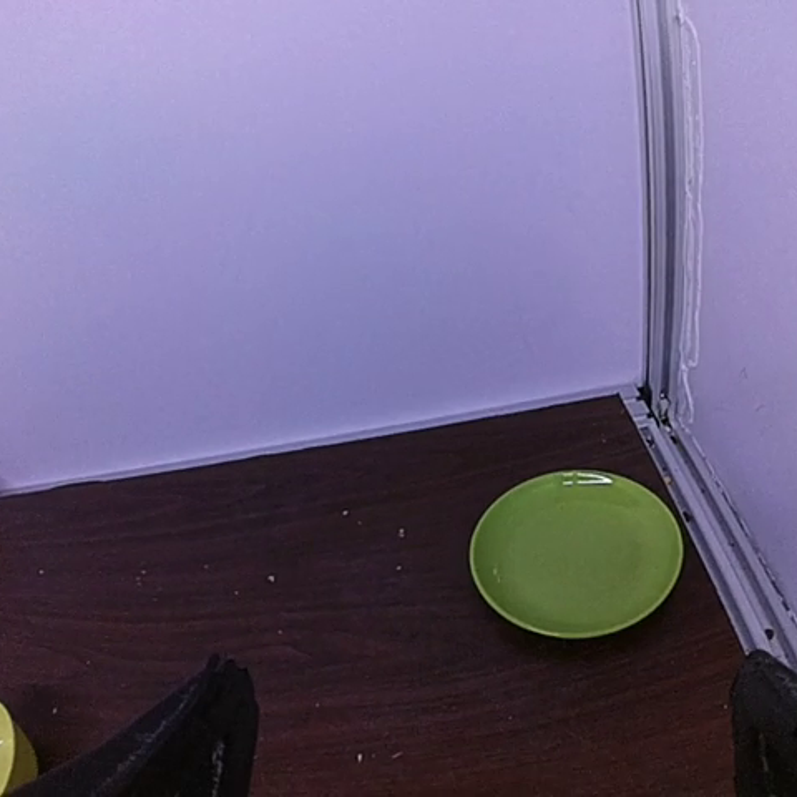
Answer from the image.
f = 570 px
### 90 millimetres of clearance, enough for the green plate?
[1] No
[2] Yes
[1]

